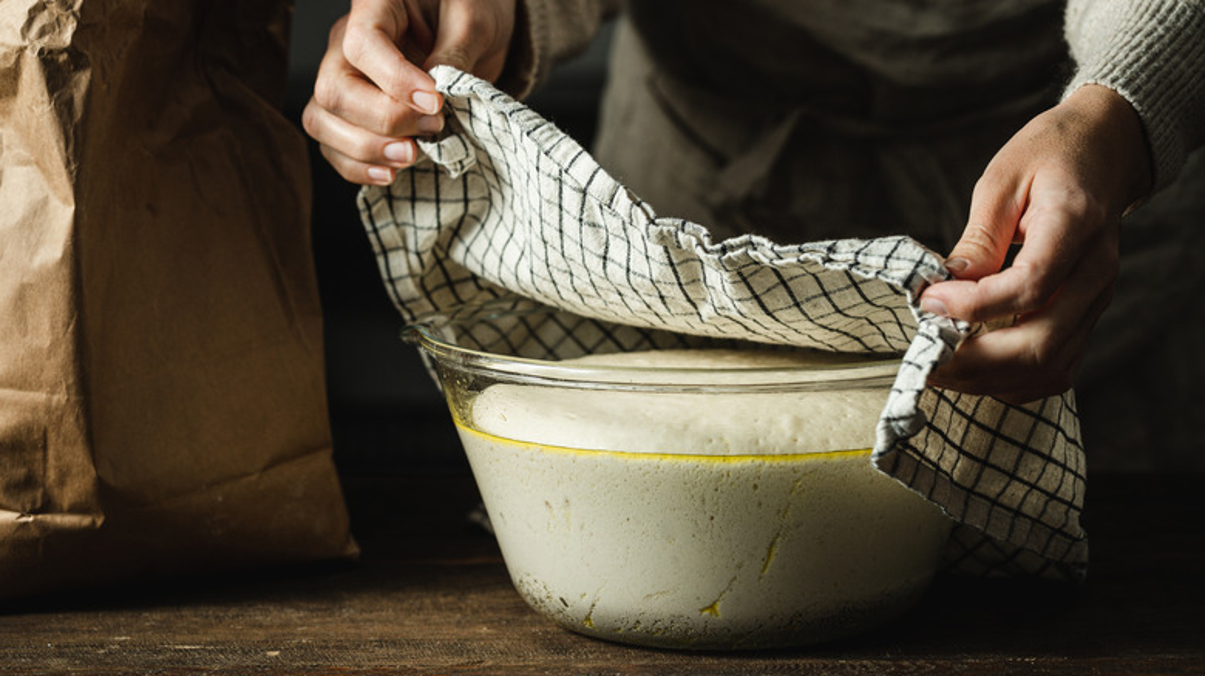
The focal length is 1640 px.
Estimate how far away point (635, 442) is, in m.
0.71
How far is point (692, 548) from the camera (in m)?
0.72
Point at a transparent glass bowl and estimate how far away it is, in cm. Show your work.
Position in the image: (678, 482)
Edge pixels: (405, 334), (929, 574)
Span in the image = √((929 − 405)² + (574 − 334)²) = 576 px
Actual span ≈ 25.7 cm
Distance from the camera = focal length × actual span ÷ span in the image = 1640 × 25.7 ÷ 576 = 73.2 cm
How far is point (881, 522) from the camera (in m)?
0.74
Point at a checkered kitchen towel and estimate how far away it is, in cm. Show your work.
Position in the image: (725, 289)
Edge pixels: (416, 165), (1083, 486)
Span in the image = √((1083 − 416)² + (486 − 165)²) = 740 px
Actual span ≈ 33.8 cm
Distance from the camera = focal length × actual span ÷ span in the image = 1640 × 33.8 ÷ 740 = 74.9 cm
